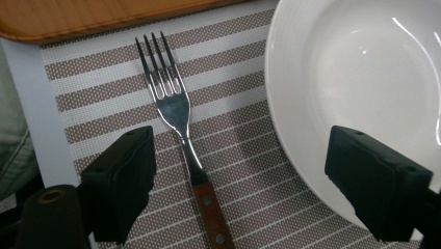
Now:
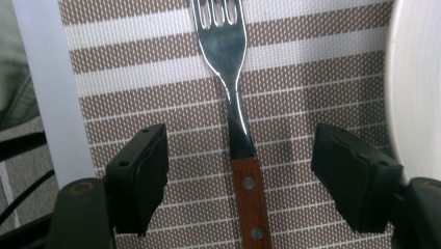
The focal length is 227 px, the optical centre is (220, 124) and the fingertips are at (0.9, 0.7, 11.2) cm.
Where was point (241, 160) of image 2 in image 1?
[199, 185]
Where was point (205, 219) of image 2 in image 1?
[181, 238]
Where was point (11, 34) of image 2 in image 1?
[3, 120]
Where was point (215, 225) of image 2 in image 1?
[190, 241]
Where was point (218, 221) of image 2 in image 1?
[192, 237]
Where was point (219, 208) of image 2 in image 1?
[191, 226]
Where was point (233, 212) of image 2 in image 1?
[202, 227]
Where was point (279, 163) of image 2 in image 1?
[223, 185]
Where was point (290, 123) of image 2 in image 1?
[230, 153]
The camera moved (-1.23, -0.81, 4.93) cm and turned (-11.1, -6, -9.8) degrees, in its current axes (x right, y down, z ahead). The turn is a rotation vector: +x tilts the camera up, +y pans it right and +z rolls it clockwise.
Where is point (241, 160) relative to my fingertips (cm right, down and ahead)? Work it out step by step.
In image 1: (199, 185)
Lens distortion: small
Corrected for the turn = (199, 185) rotated by (11.1, 6, 9.8) degrees = (217, 137)
Shift in x = 217 - 241 = -24 px
Pixels from centre = 217 - 220 = -3 px
Depth = (focal length · move right - pixels from centre · move ahead) / shift = (227 · (-1.23) - (-3) · 4.93) / (-24) = (-279.21 - (-14.79)) / (-24) = -264.42 / (-24) = 11.0 cm
Right of the camera = (x - centre x) · depth / focal length = (241 - 220) · 11.0 / 227 = 1.0 cm
Down from the camera = (y - centre y) · depth / focal length = (160 - 124) · 11.0 / 227 = 1.7 cm
Offset = (right, down, depth) - fingertips = (1.0, 1.7, 11.0) - (0.9, 0.7, 11.2) = (0.1, 1.0, -0.2) cm
Between the fingers? yes
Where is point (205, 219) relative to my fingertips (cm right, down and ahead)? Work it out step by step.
In image 1: (181, 238)
Lens distortion: small
Corrected for the turn = (181, 238) rotated by (11.1, 6, 9.8) degrees = (193, 181)
Shift in y = 181 - 219 = -38 px
Pixels from centre = 181 - 124 = 57 px
Depth = (focal length · move down - pixels from centre · move ahead) / shift = (227 · (-0.81) - 57 · 4.93) / (-38) = (-183.87 - 281.01) / (-38) = -464.88 / (-38) = 12.2 cm
Right of the camera = (x - centre x) · depth / focal length = (205 - 220) · 12.2 / 227 = -0.8 cm
Down from the camera = (y - centre y) · depth / focal length = (219 - 124) · 12.2 / 227 = 5.1 cm
Offset = (right, down, depth) - fingertips = (-0.8, 5.1, 12.2) - (0.9, 0.7, 11.2) = (-1.7, 4.4, 1.0) cm
Between the fingers? no
